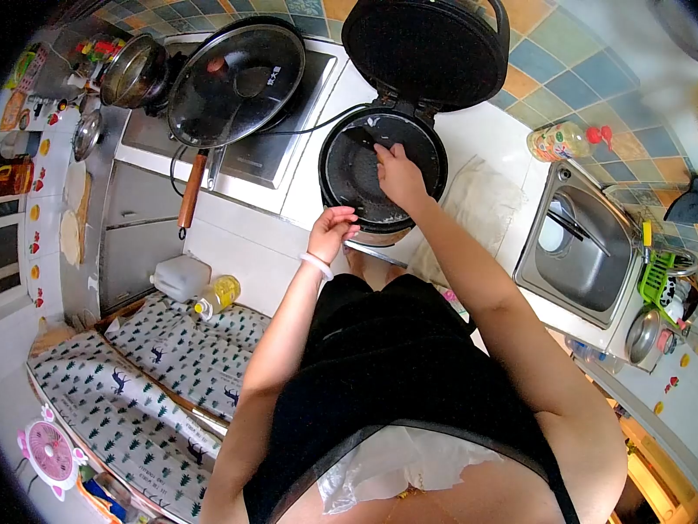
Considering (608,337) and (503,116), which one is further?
(608,337)

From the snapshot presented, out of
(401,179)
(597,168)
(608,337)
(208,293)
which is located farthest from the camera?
(208,293)

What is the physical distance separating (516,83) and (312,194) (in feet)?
1.766

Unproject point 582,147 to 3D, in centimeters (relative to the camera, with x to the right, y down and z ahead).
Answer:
(51.1, -26.4, 38.6)

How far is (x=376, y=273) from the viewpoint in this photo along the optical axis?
1.265 meters

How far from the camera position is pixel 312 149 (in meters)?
0.602

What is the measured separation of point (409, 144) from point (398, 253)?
255 millimetres

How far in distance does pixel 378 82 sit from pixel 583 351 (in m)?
1.731

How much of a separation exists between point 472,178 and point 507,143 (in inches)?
6.51

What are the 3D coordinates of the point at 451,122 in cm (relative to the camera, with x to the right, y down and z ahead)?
(26.4, -37.3, 60.9)

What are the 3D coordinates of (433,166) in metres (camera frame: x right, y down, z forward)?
(0.183, -0.211, 0.543)

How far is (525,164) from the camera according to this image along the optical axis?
1.855 feet

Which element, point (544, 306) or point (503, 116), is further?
point (544, 306)

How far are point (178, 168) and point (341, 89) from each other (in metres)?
0.492

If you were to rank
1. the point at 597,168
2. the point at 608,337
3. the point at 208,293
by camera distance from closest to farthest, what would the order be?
the point at 597,168
the point at 608,337
the point at 208,293

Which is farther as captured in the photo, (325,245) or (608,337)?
(608,337)

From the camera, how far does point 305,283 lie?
407 millimetres

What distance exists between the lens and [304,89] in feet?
1.834

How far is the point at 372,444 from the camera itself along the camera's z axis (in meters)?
0.171

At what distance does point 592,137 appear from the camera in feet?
1.073

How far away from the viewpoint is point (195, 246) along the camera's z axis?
1.325 metres

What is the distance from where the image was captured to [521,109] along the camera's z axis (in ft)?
1.581

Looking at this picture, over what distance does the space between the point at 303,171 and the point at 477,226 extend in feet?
1.454
